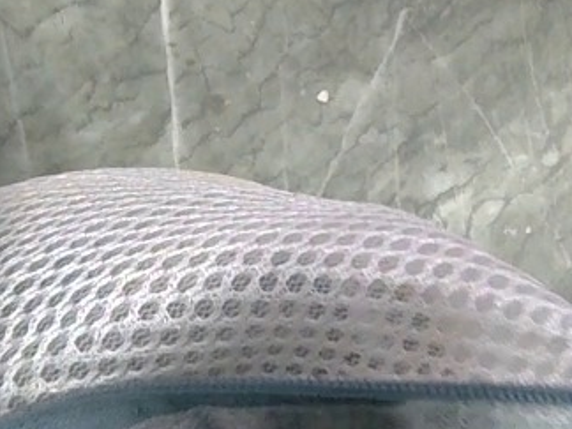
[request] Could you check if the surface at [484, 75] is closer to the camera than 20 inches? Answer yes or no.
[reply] yes
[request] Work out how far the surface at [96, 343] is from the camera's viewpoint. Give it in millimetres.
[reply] around 108 millimetres
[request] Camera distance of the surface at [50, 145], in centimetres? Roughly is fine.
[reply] around 21 centimetres
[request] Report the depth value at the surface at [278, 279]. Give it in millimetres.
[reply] around 107 millimetres
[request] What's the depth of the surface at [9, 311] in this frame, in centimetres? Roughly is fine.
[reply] around 12 centimetres
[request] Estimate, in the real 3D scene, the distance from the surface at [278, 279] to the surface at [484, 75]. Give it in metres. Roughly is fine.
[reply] around 0.20 metres
